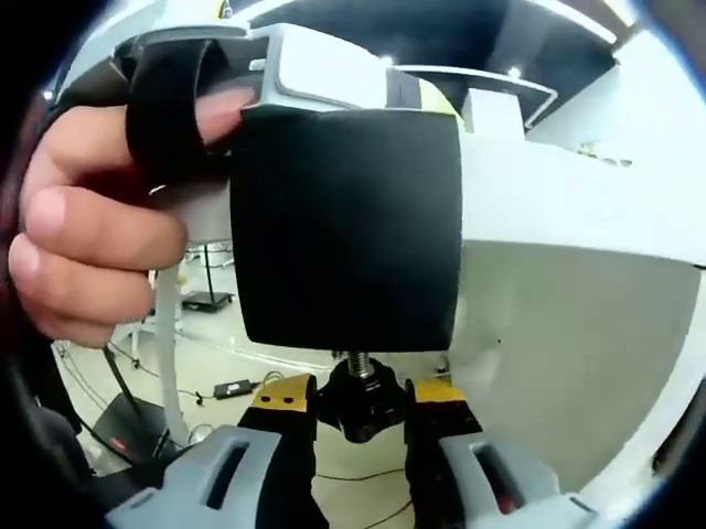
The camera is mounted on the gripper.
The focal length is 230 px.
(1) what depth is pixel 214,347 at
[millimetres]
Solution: 1138 millimetres.
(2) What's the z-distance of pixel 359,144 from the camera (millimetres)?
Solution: 41 millimetres.
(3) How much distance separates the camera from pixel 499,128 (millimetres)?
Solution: 2277 millimetres.
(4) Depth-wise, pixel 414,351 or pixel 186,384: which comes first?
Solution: Pixel 414,351.
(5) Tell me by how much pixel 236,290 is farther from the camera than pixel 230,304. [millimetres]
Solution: 329 millimetres.
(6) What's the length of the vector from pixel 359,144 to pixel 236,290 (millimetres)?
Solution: 2476 millimetres.
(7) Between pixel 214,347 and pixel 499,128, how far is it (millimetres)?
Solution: 3691 millimetres.
